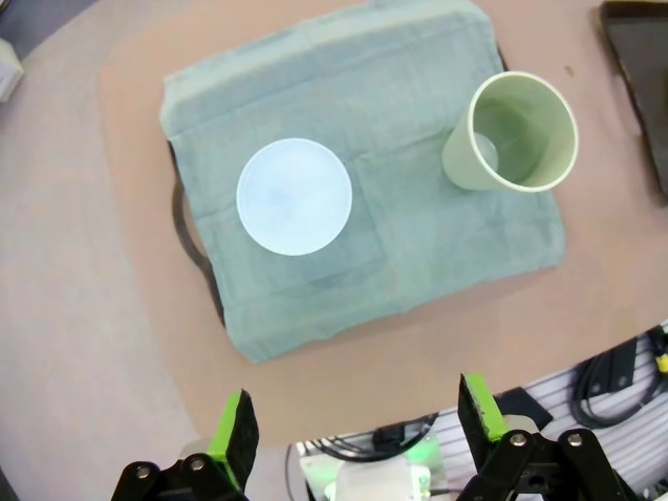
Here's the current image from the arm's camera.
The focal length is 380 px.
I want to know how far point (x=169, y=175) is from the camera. 41 cm
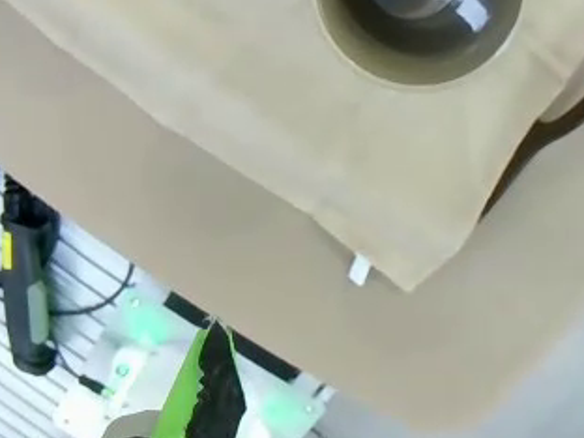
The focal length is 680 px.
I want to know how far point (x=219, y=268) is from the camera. 50 cm
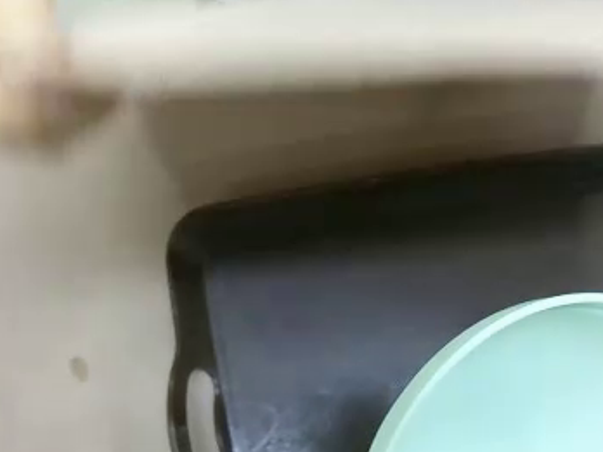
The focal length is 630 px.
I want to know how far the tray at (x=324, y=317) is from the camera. 39 cm
